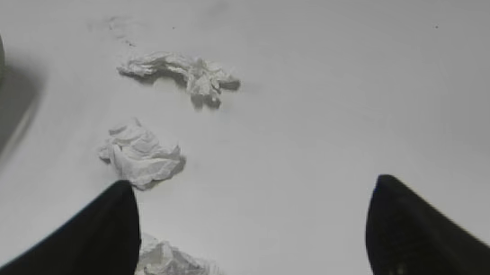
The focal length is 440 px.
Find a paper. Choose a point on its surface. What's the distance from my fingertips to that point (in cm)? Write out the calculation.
Where the fingertips would meet: pixel (256, 213), depth ≈ 12.1 cm
Paper: pixel (134, 151), depth ≈ 36.8 cm
Ahead = object depth - fingertip depth = 36.8 - 12.1 = 24.7 cm
Right of the fingertips ≈ -10.4 cm
Down from the fingertips ≈ 0.0 cm
Straight-line distance = √(ahead² + right² + down²) = √(24.7² + (-10.4)² + 0.0²) = 26.8 cm
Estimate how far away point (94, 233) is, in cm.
9.1
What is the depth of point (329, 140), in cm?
38.3
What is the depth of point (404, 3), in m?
0.501
